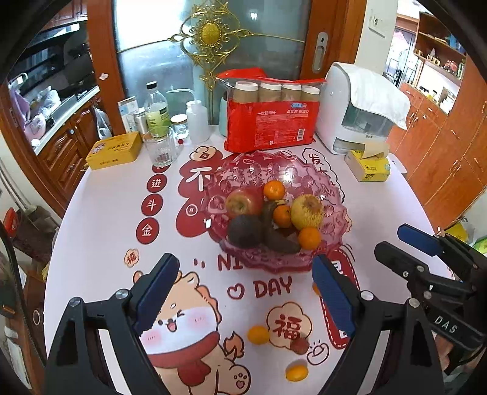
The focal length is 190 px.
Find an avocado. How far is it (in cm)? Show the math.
Position in the image: (244, 231)
Edges: (227, 231), (262, 231)
Span in pixels = 262 - 227 = 35 px
Real span ~ 5.4 cm
Depth = focal length * real span / span in pixels = 190 * 5.4 / 35 = 29.3 cm
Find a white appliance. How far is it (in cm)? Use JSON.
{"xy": [361, 106], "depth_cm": 35.5}
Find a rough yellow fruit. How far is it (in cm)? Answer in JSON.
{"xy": [306, 209], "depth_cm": 31.2}
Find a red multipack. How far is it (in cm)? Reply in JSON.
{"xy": [269, 113], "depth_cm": 42.5}
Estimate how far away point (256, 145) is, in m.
0.488
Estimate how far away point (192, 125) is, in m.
0.486
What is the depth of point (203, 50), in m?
0.405
